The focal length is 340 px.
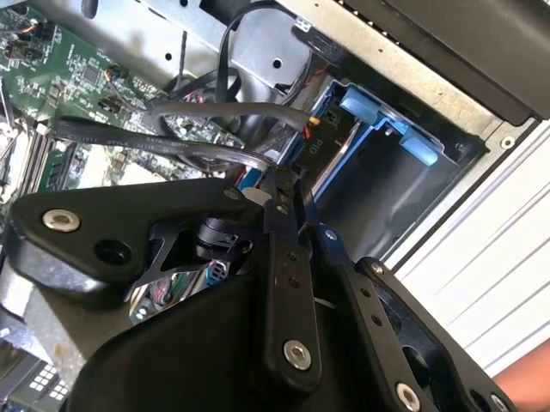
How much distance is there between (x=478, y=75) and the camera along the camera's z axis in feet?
0.404

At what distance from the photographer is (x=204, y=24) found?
19.1 cm

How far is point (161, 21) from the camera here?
0.908ft

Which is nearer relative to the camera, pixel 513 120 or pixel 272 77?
pixel 513 120

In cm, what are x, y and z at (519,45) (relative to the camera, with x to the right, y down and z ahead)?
(8.6, -5.6, 11.8)

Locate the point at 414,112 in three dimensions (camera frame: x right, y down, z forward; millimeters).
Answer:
(59, -39, 141)

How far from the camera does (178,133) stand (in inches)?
11.74

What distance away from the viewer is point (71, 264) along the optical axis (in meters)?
0.063

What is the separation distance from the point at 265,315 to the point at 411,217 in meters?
0.121

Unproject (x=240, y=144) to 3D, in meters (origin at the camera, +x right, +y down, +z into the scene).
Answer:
(-0.030, -0.053, 0.299)

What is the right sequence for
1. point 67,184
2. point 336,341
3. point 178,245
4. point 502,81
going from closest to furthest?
point 336,341 → point 178,245 → point 502,81 → point 67,184

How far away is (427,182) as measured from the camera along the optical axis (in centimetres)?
17.5

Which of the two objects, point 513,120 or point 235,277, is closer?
point 235,277

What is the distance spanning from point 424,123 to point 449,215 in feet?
0.136

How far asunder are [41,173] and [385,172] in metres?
0.291

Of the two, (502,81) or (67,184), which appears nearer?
(502,81)

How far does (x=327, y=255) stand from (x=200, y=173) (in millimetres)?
225

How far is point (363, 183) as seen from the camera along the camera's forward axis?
0.254 meters

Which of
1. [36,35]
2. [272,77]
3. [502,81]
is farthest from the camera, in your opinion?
[36,35]

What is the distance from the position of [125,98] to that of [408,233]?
0.841 ft

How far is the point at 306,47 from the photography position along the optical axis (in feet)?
0.623

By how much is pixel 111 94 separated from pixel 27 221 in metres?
0.265

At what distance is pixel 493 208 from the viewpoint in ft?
1.029
